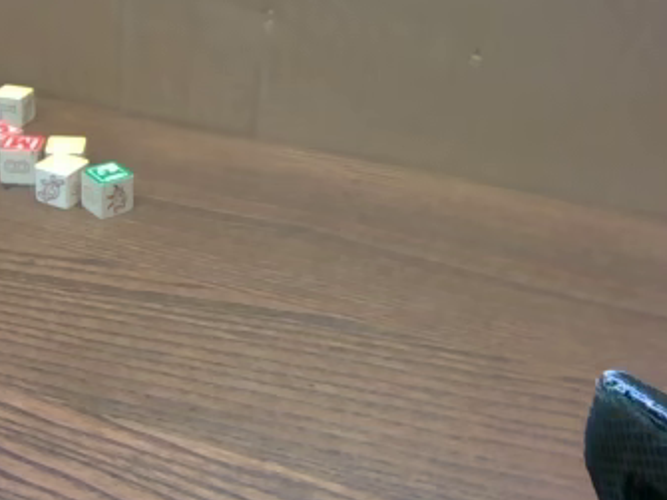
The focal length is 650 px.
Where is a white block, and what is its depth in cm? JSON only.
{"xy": [106, 178], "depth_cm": 47.7}
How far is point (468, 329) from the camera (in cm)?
41.2
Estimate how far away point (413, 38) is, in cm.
57.8
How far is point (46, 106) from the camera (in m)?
0.672
